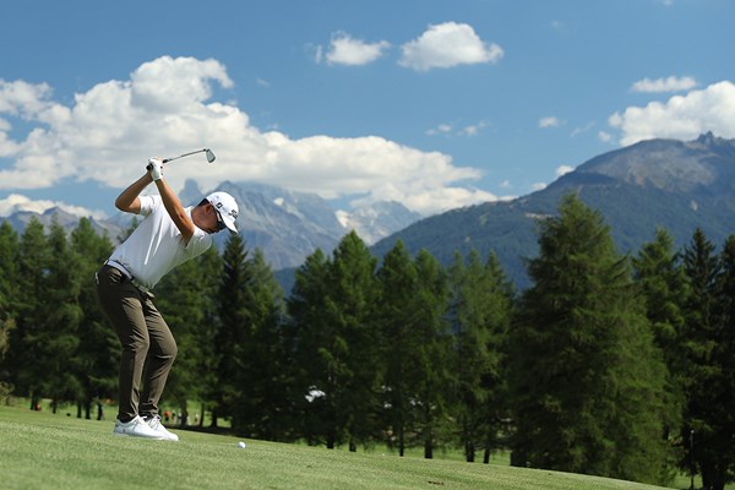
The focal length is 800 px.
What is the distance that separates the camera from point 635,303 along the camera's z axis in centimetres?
4069

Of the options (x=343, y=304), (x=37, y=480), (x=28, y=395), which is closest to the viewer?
(x=37, y=480)

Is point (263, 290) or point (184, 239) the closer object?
point (184, 239)

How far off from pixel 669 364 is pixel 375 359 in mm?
17863

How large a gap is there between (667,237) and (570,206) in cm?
1551

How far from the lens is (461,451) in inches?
2584

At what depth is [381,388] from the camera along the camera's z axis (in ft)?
172

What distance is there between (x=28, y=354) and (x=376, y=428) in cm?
2940

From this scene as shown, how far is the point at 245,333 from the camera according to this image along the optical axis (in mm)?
62562

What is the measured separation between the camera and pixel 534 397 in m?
38.2

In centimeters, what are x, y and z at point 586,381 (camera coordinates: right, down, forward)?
(1006, 628, 3694)

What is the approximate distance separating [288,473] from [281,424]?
44547mm

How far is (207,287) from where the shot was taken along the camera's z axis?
68.6m

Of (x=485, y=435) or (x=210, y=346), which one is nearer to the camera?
(x=485, y=435)

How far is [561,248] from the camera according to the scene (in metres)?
40.1

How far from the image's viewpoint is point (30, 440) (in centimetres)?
884

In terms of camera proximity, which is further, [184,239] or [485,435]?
[485,435]

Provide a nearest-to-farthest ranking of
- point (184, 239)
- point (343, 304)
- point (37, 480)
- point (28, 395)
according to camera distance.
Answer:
1. point (37, 480)
2. point (184, 239)
3. point (343, 304)
4. point (28, 395)

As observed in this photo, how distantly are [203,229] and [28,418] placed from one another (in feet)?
78.4

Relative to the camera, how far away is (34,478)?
271 inches

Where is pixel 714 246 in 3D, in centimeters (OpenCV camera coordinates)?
(2148, 11, 4966)

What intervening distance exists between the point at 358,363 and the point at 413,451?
19.6 meters

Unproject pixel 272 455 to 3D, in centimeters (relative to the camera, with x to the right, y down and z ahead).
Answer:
(-138, 306, 1171)
